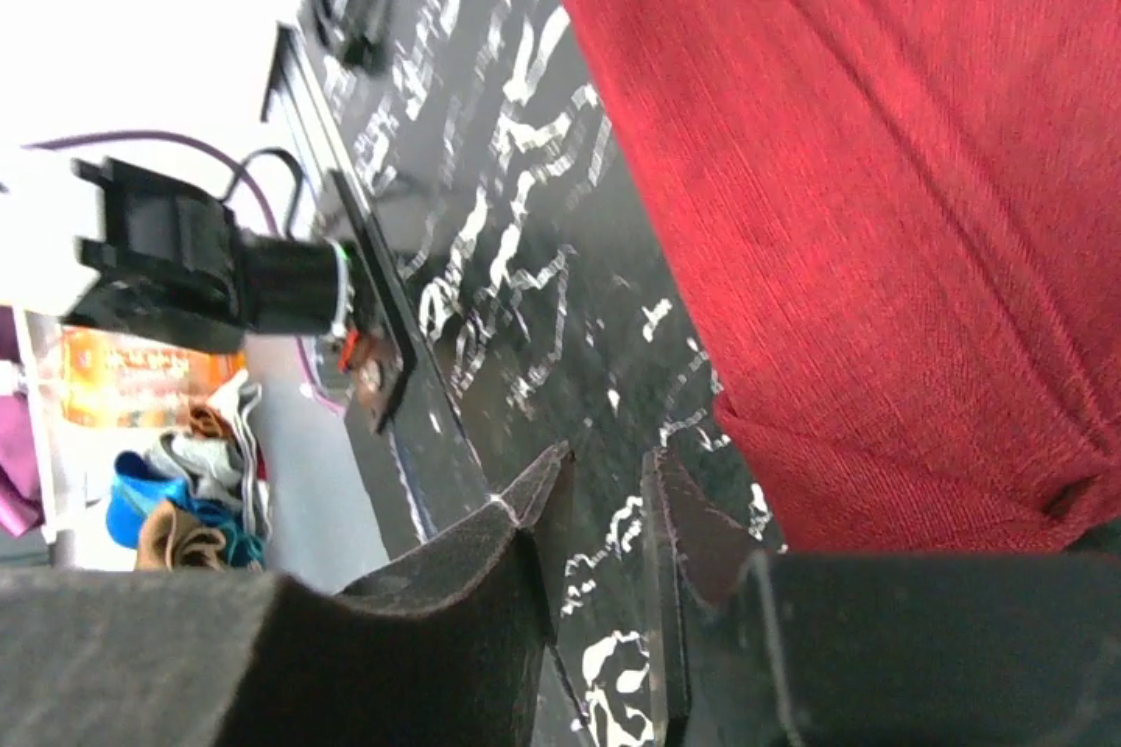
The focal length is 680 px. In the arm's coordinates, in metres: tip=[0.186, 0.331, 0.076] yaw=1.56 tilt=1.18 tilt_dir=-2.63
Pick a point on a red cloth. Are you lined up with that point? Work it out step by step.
Red cloth: at (969, 185)
Where the gripper would land, going straight down: (727, 453)
Offset right in the picture ≈ 0.059 m
Offset up in the picture ≈ 0.057 m
Picture right, in the arm's axes = (cos(yaw), sin(yaw)) = (cos(1.56), sin(1.56)) = (0.011, 1.000)
Picture up, in the arm's axes = (-sin(yaw), cos(yaw)) = (-1.000, 0.011)
Move = offset right · picture right + offset up · picture up = 0.059 · (0.011, 1.000) + 0.057 · (-1.000, 0.011) = (-0.056, 0.060) m
New position = tip + move = (0.186, 0.331) + (-0.056, 0.060) = (0.130, 0.391) m
Distance to move = √((-0.056)² + 0.060²) = 0.082 m
Lined up (within 0.02 m)? 0.082 ≥ 0.02, so no
